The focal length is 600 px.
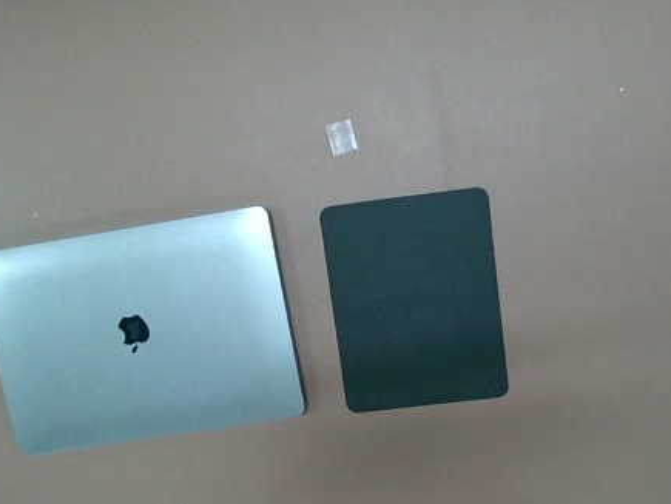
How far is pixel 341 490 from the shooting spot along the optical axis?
1.983ft

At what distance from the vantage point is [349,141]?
58.0 centimetres

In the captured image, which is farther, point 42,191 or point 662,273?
point 42,191

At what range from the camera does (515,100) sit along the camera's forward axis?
1.818ft

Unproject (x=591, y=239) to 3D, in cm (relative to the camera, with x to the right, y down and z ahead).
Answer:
(24.5, -1.2, 55.1)

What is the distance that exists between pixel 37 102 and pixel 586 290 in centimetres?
56.3

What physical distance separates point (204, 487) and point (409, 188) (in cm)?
37.6

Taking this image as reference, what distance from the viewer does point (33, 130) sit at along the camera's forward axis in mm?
627

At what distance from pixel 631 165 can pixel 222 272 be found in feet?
1.324

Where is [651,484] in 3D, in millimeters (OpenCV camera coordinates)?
(320, 235, 556)

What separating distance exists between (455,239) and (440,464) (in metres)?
0.230

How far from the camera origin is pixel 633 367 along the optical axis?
0.552 metres

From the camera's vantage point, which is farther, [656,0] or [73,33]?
[73,33]

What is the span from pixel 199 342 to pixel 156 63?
0.888ft

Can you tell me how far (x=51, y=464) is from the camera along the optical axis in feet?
2.133

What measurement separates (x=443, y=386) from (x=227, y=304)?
228 millimetres

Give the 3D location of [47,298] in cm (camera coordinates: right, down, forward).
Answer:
(-28.6, 4.8, 62.9)

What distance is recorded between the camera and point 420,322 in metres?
0.581

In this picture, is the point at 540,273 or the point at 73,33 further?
the point at 73,33

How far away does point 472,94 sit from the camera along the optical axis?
22.04 inches

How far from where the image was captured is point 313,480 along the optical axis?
0.608m
